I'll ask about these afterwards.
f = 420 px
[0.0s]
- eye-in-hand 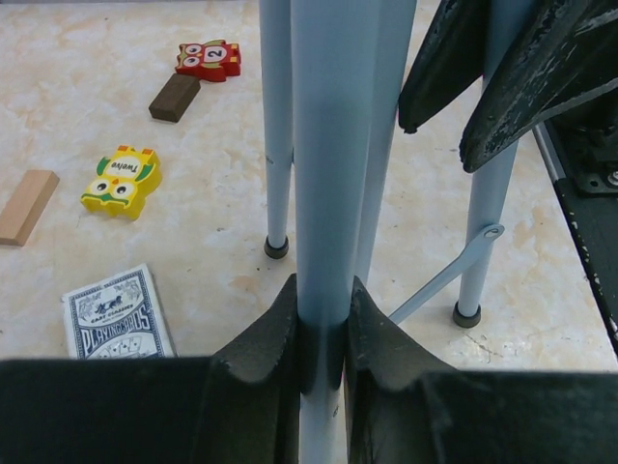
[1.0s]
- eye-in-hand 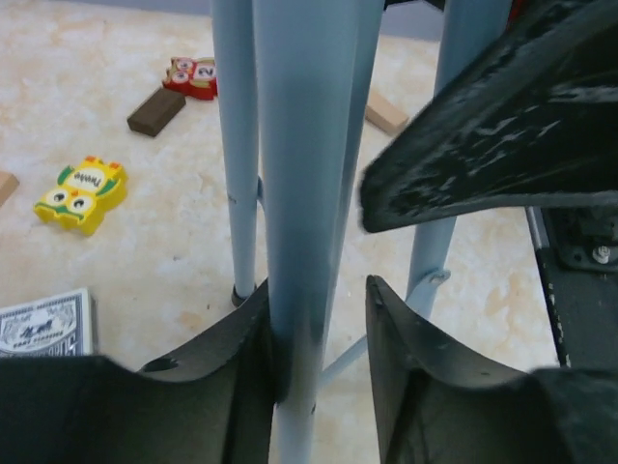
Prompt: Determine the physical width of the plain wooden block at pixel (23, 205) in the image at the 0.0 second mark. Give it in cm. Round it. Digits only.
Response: 3

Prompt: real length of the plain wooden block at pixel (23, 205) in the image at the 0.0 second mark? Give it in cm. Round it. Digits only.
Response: 8

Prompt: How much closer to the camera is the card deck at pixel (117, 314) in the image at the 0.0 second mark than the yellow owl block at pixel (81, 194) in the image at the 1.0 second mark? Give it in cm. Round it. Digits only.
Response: 5

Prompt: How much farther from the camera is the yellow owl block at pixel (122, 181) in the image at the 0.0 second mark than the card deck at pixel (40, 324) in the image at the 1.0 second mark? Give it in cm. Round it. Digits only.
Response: 9

